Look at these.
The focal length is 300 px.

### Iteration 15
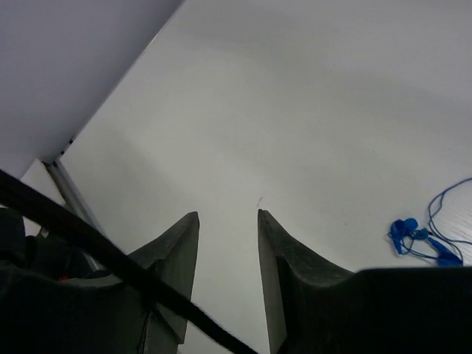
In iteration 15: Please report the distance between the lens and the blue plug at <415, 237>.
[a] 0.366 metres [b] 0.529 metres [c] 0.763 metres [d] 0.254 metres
d

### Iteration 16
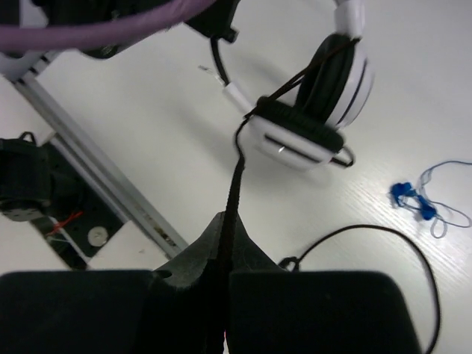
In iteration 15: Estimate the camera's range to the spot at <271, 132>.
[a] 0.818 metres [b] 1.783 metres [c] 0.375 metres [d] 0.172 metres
c

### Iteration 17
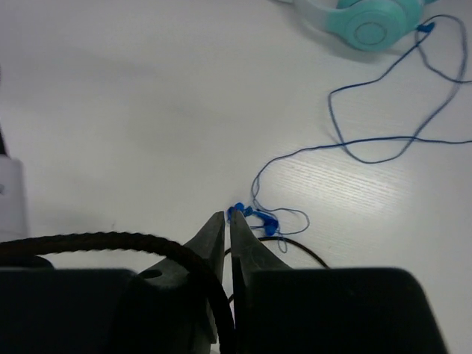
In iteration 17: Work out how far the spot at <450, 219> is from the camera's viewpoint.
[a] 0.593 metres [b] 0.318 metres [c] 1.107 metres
b
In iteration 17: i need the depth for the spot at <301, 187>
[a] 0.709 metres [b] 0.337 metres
b
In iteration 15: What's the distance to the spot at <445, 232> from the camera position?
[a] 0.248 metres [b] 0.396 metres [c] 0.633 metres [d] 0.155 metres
a
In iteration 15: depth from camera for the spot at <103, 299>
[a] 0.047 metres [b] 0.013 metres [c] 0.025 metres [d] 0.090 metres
a
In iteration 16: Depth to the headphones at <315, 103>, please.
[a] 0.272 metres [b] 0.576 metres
a
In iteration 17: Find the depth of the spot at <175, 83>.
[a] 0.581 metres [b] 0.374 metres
b
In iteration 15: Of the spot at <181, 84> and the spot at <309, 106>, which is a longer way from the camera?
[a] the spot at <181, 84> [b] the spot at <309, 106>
a
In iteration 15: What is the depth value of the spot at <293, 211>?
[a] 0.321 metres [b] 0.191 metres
a
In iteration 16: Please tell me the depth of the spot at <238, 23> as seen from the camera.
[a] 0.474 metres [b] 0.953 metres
a
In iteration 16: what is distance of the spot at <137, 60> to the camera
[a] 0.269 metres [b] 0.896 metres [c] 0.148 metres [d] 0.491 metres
d
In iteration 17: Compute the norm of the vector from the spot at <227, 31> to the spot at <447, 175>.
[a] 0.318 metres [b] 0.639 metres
a
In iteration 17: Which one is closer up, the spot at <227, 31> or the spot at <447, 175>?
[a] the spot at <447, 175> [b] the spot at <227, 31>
a
